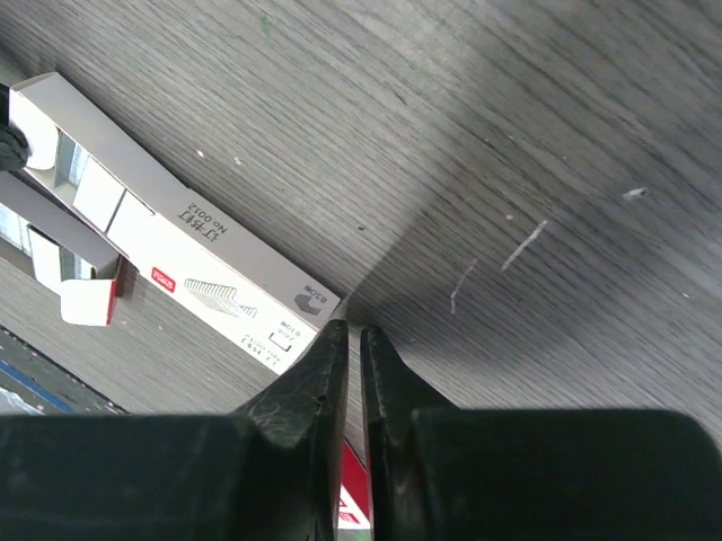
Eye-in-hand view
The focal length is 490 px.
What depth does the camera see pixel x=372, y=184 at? 11.4 centimetres
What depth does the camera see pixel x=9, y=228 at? 18.8 centimetres
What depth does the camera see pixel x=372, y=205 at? 11.8 centimetres
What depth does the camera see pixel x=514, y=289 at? 11.7 centimetres
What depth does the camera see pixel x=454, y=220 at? 11.1 centimetres
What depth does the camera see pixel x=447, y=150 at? 10.1 centimetres
